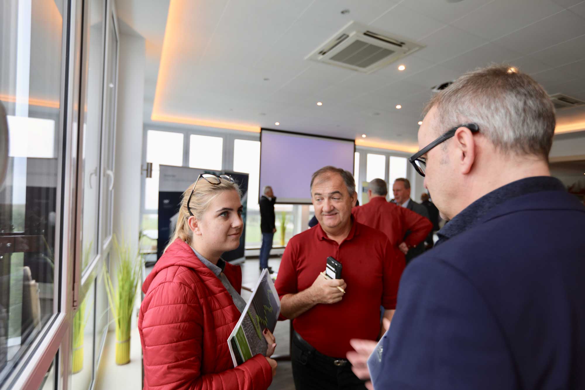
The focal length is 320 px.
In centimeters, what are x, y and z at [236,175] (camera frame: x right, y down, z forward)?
(-77, -27, 445)

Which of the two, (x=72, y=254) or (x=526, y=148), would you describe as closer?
(x=526, y=148)

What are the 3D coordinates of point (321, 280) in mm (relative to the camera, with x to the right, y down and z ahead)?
(137, 398, 1507)

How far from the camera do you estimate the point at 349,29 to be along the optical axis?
133 inches

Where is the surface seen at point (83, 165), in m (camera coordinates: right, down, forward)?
(-0.95, -0.13, 1.48)

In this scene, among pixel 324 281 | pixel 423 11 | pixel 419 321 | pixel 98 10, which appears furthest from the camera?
pixel 423 11

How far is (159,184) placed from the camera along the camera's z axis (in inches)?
147

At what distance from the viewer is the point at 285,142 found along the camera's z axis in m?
8.85

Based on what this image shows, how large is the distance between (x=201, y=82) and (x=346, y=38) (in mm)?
2675

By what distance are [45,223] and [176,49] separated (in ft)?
11.9

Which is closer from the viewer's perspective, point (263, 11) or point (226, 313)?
point (226, 313)

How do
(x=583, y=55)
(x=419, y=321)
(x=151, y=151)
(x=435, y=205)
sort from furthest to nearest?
1. (x=151, y=151)
2. (x=583, y=55)
3. (x=435, y=205)
4. (x=419, y=321)

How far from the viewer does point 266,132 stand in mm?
8578

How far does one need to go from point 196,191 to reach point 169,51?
11.5 feet

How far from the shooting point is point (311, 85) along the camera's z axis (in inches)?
206

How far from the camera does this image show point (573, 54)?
12.5 ft

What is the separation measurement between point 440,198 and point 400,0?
9.31 feet

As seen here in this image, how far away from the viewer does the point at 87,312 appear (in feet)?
6.49

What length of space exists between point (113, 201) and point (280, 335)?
2.37 m

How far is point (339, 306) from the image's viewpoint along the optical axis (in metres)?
1.60

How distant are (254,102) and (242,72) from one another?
152cm

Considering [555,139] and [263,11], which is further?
[555,139]

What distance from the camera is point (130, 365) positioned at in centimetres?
246
